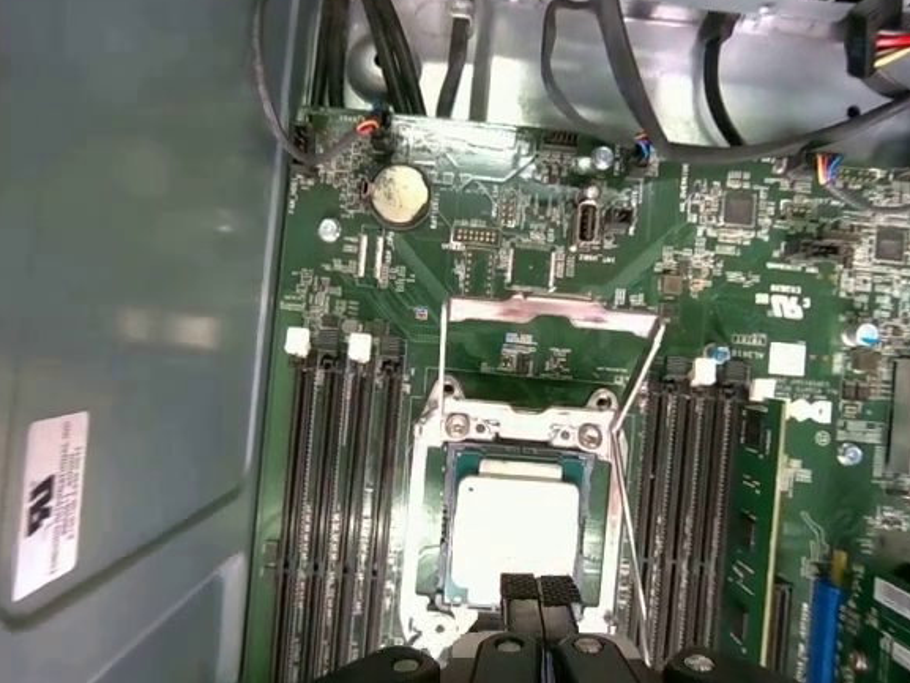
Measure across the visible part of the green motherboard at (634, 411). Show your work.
Real span: about 22.7 cm
Edge pixels: (267, 411), (893, 411)
Span in pixels = 893 - 267 = 626 px
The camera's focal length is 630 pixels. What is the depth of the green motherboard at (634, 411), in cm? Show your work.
Depth = focal length * real span / span in pixels = 630 * 22.7 / 626 = 22.8 cm
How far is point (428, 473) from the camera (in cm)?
21.9
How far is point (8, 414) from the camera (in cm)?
9.7
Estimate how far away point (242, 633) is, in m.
0.218
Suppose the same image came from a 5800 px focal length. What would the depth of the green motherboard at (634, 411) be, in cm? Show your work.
Depth = focal length * real span / span in pixels = 5800 * 22.7 / 626 = 210.3 cm
